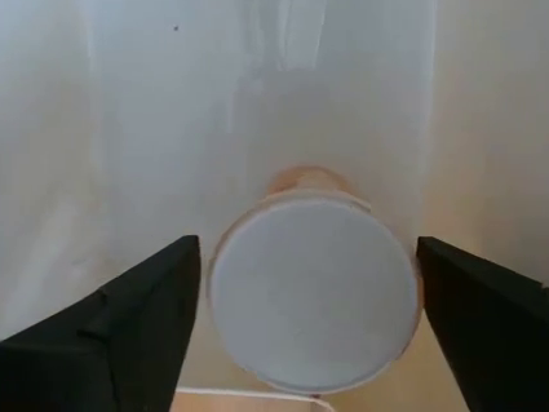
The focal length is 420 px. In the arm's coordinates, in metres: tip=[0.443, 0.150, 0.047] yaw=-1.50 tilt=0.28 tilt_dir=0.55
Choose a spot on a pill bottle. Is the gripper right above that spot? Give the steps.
Pill bottle: at (315, 289)
Where the gripper would land: (314, 251)
Gap right in the image ≈ 0.001 m
Gap up in the image ≈ 0.000 m
Image right, in the arm's axes = (cos(yaw), sin(yaw)) = (cos(-1.50), sin(-1.50)) = (0.071, -0.997)
Image up, in the arm's axes = (-sin(yaw), cos(yaw)) = (0.997, 0.071)
Move = gap right × image right + gap up × image up = 0.001 × (0.071, -0.997) + 0.000 × (0.997, 0.071) = (0.000, -0.001) m
New position = tip + move = (0.443, 0.150) + (0.000, -0.001) = (0.443, 0.149) m
Length of the move = √(0.000² + (-0.001)²) = 0.001 m
Lined up (within 0.02 m)? 0.001 < 0.02, so yes
